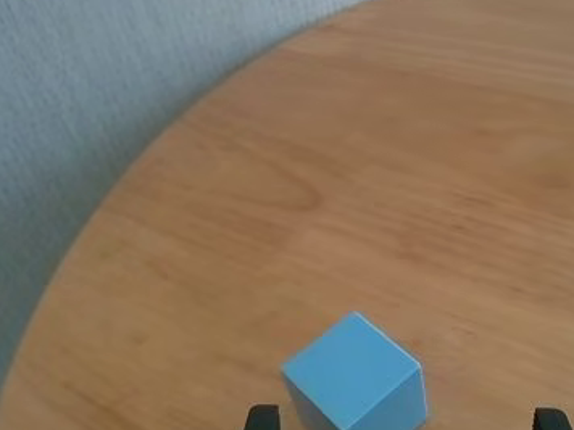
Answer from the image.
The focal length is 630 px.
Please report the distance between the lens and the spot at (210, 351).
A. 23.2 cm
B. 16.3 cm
A.
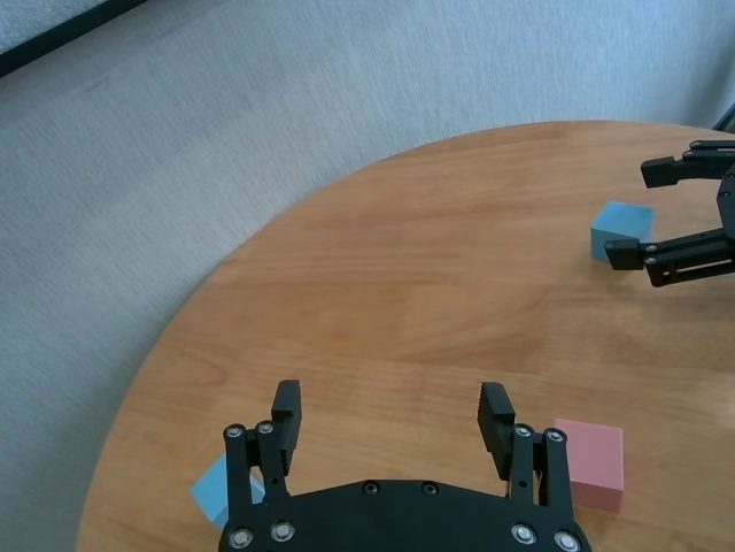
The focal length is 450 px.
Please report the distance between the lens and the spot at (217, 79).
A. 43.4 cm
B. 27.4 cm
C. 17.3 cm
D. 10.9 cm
A.
